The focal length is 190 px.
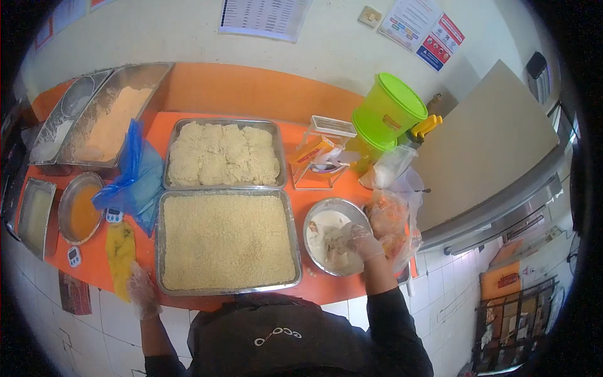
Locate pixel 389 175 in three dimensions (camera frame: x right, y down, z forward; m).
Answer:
(0.382, -0.047, 0.664)

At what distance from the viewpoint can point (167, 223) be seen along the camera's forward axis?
0.451 m

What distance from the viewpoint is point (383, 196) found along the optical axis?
58.1 cm

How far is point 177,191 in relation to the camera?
47.8 cm

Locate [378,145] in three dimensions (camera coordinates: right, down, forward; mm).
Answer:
(309, -147, 605)

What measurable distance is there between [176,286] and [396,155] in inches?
30.60

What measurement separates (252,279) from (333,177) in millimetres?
441

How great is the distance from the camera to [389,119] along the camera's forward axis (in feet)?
1.652

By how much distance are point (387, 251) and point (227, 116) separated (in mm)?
692

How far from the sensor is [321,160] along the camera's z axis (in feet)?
1.682

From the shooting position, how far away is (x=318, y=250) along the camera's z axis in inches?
21.08

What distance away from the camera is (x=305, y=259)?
531 mm

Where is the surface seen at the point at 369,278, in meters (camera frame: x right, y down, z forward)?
(0.190, 0.216, 0.396)

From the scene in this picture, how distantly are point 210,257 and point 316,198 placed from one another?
1.316 feet

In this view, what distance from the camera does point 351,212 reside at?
0.608 meters

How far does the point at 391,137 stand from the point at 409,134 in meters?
0.115

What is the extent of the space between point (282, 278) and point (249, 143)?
43.5 cm

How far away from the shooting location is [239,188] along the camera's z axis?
53.2 cm
